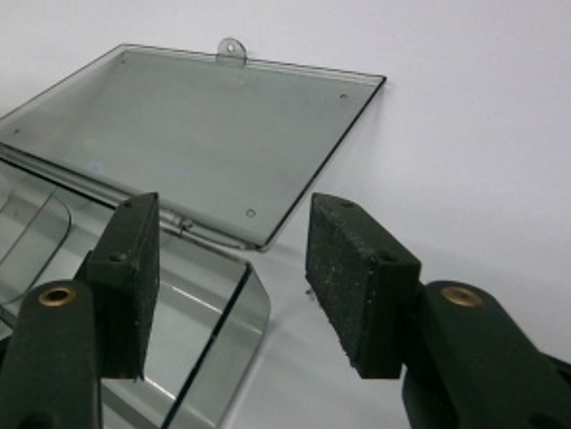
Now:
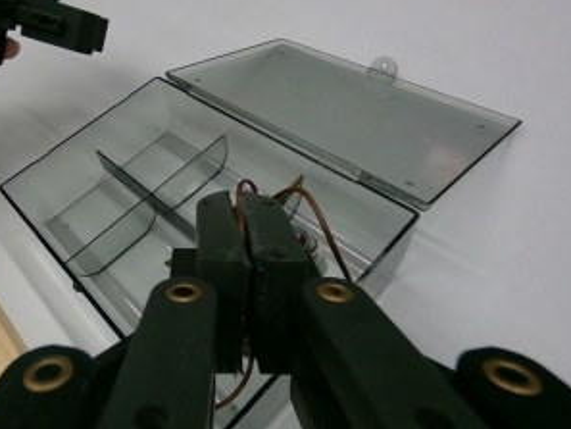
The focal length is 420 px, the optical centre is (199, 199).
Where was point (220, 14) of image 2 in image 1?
[59, 31]
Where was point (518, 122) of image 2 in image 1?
[382, 79]
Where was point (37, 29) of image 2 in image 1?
moved
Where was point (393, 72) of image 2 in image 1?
[241, 53]
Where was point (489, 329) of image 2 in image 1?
hidden
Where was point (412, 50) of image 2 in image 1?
[261, 20]
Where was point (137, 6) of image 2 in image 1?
out of view
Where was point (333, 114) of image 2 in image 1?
[185, 123]
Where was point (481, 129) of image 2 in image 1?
[344, 100]
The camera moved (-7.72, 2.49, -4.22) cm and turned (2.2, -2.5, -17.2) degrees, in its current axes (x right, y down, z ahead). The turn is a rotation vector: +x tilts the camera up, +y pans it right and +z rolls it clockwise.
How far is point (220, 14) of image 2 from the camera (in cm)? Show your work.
Match in image 1: (59, 31)
Lens distortion: small
With the camera's turn undone = (59, 31) rotated by (-2.2, 2.5, 17.2) degrees = (133, 21)
Shift in x = 133 - 220 = -87 px
Pixels from centre = 133 - 199 = -66 px
Depth = (focal length × move right - pixels from centre × move ahead) / shift = (420 × (-7.72) - (-66) × (-4.22)) / (-87) = (-3242.4 - 278.52) / (-87) = -3520.92 / (-87) = 40.5 cm
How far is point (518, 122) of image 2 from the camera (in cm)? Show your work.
Match in image 1: (382, 79)
Lens distortion: small
With the camera's turn undone = (382, 79) rotated by (-2.2, 2.5, 17.2) degrees = (428, 156)
Shift in x = 428 - 518 = -90 px
Pixels from centre = 428 - 199 = 229 px
Depth = (focal length × move right - pixels from centre × move ahead) / shift = (420 × (-7.72) - 229 × (-4.22)) / (-90) = (-3242.4 - (-966.38)) / (-90) = -2276.02 / (-90) = 25.3 cm
